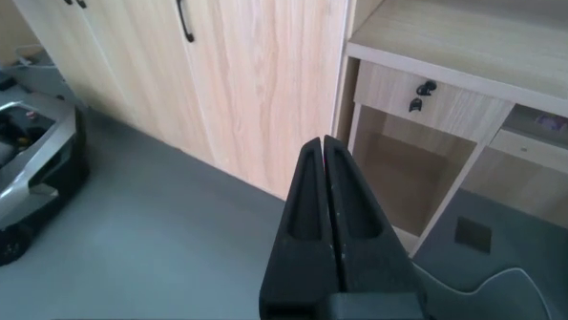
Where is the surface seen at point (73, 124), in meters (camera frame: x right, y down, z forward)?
(-0.669, -0.112, 1.015)

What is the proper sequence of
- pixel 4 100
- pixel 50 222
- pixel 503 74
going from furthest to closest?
pixel 4 100, pixel 50 222, pixel 503 74

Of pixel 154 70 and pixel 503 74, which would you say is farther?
pixel 154 70

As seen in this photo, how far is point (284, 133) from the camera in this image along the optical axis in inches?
32.39

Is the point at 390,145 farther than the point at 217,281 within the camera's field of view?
Yes

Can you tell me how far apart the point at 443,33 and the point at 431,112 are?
0.155 meters

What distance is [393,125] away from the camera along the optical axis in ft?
3.573

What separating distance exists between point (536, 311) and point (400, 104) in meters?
0.802

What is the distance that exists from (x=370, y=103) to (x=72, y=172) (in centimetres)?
98.4

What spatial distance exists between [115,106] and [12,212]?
1.555 ft

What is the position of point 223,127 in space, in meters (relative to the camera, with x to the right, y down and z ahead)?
(-0.176, -0.095, 0.935)

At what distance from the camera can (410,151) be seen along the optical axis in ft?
3.647

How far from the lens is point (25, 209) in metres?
0.908

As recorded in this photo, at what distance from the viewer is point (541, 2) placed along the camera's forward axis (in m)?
0.701

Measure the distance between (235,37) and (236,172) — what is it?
1.642ft

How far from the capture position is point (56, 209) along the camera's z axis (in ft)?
3.535

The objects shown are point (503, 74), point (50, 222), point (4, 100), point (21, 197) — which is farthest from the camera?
point (4, 100)

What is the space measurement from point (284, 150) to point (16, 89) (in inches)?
56.37

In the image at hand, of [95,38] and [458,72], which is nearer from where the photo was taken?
[458,72]

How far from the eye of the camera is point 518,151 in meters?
0.571

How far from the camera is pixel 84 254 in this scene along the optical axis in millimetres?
996

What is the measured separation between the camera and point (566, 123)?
56.7 centimetres

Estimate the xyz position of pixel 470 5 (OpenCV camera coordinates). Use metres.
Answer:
(0.418, -0.346, 0.690)
